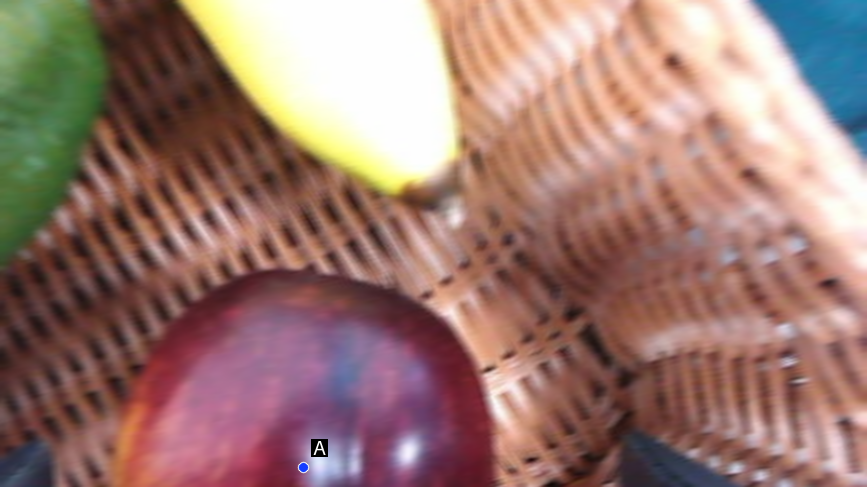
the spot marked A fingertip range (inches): 0.6
